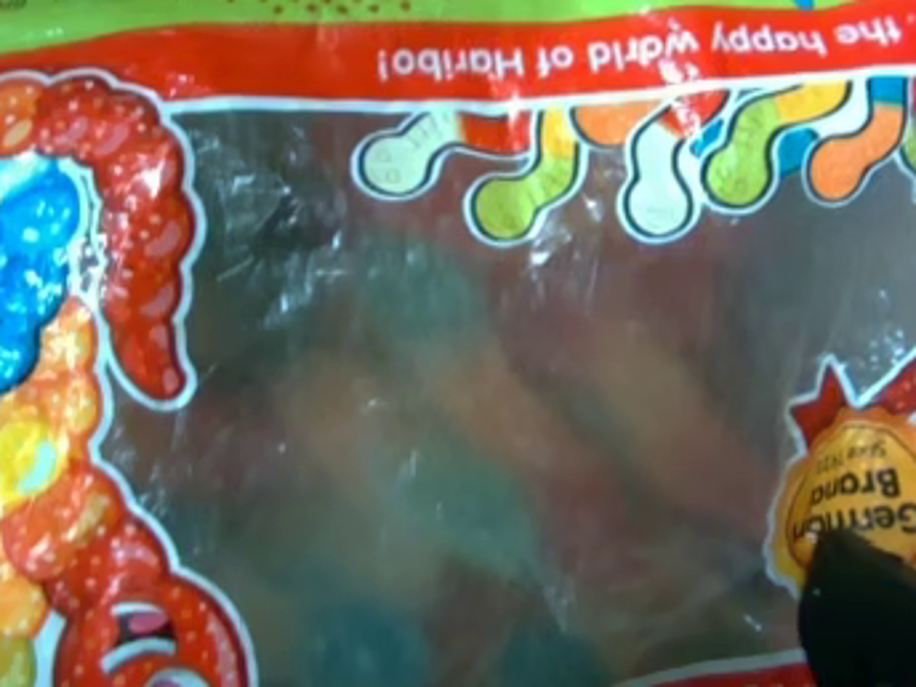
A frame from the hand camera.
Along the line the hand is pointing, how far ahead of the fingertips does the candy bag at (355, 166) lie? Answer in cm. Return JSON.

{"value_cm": 1.0}

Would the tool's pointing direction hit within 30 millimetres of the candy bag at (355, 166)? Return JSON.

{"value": false}

